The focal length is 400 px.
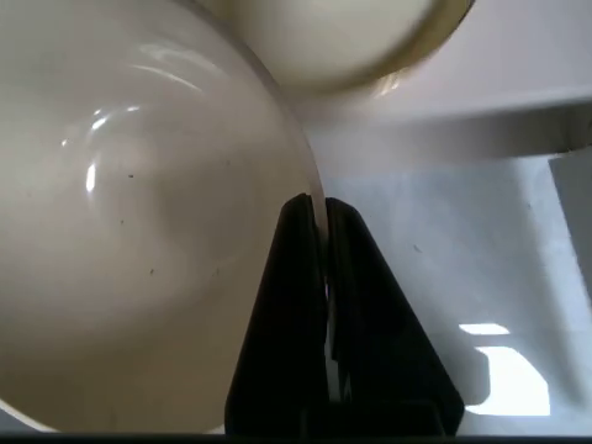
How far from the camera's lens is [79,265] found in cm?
18.3

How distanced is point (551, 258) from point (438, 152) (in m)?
0.260

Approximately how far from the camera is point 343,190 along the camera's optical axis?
25.67 inches

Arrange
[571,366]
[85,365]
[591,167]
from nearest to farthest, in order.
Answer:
[85,365], [591,167], [571,366]

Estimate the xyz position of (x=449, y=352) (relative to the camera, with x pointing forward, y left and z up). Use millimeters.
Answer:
(629, -238, -202)

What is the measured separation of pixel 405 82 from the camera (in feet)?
0.738

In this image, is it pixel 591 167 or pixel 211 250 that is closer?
pixel 211 250

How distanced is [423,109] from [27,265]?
21.1cm

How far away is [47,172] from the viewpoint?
7.11 inches

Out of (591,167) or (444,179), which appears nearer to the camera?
(591,167)

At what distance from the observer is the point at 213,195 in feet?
0.589

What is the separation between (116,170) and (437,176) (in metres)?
0.529

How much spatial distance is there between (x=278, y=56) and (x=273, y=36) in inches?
0.49

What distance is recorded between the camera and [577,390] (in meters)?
0.594

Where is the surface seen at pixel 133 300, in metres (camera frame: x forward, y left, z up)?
(0.187, 0.075, -0.036)

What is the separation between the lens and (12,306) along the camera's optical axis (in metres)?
0.169

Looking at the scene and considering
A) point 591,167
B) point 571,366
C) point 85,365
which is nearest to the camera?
point 85,365

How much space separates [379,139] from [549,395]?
0.463 m

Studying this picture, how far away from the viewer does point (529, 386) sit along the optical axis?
60.8 cm

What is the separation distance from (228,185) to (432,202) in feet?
1.649

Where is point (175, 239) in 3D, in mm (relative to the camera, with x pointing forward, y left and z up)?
(187, 56, -8)

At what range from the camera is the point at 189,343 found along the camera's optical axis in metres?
0.177

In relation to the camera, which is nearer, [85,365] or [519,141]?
[85,365]
